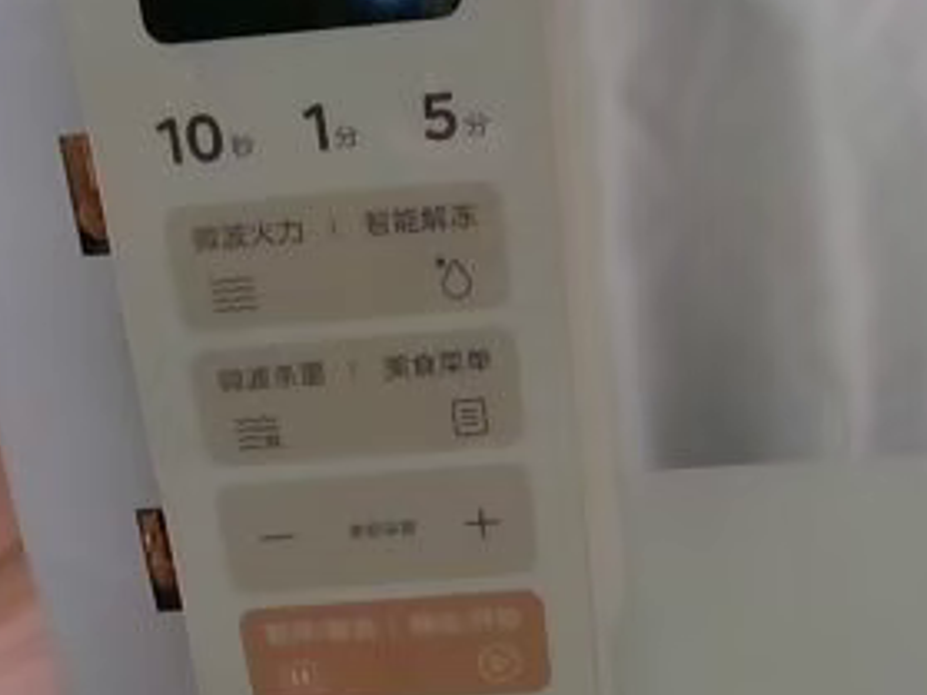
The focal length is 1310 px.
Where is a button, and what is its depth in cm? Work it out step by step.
Pixel: (403, 523)
Endpoints: (225, 539), (530, 517)
Size in the image = √((530 - 225)² + (539 - 517)²) = 306 px
Actual size ≈ 5.7 cm
Distance = focal length · actual size / size in the image = 1310 · 5.7 / 306 = 24.4 cm
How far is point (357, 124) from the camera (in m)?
0.22
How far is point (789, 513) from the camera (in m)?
0.47
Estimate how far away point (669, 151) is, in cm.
56.8
